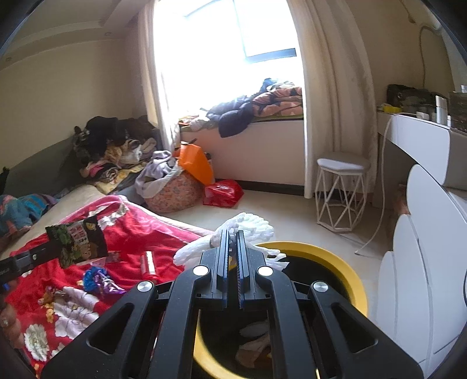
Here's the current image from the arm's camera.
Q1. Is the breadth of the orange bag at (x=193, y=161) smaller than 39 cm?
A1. Yep.

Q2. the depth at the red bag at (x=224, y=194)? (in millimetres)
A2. 1545 mm.

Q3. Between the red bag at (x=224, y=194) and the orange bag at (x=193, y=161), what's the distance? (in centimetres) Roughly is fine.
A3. 40 cm.

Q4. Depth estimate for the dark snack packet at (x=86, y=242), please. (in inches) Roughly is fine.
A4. 5 in.

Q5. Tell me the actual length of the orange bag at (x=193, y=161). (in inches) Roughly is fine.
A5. 16 in.

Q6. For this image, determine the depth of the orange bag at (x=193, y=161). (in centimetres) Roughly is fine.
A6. 155 cm.

